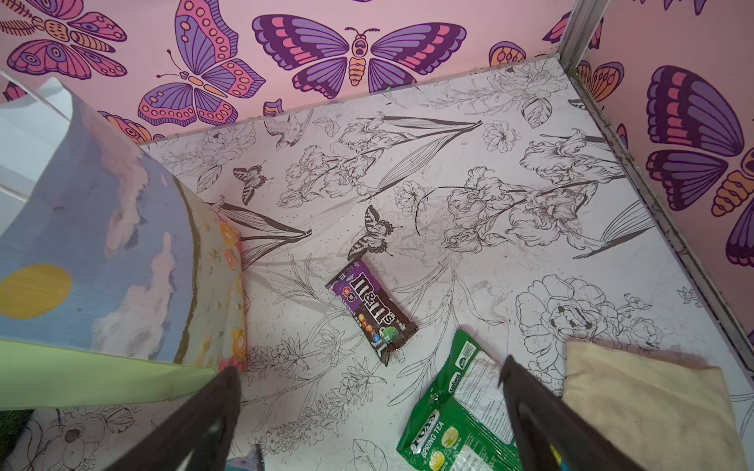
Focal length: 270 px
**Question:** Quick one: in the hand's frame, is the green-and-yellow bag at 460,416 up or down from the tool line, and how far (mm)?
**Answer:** down by 182

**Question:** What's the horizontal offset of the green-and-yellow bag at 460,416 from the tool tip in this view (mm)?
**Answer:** right by 88

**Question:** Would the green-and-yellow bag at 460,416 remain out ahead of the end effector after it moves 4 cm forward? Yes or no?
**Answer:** Yes

